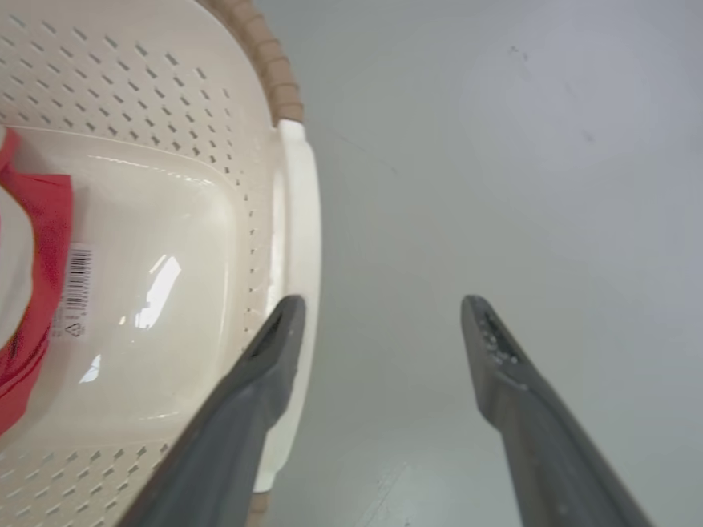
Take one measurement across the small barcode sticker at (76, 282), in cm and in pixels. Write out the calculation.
Real size ≈ 5.9 cm
Edge pixels: (68, 340), (82, 244)
Size in pixels = sqrt((82 - 68)^2 + (340 - 244)^2) = 97 px
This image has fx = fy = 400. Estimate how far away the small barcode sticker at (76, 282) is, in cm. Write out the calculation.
Depth = focal length * real size / size in pixels = 400 * 5.9 / 97 = 24.3 cm
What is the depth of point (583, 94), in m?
0.341
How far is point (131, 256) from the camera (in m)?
0.247
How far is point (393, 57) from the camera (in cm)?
31.2
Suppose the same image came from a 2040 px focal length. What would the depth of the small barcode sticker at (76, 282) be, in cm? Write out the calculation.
Depth = focal length * real size / size in pixels = 2040 * 5.9 / 97 = 124.1 cm
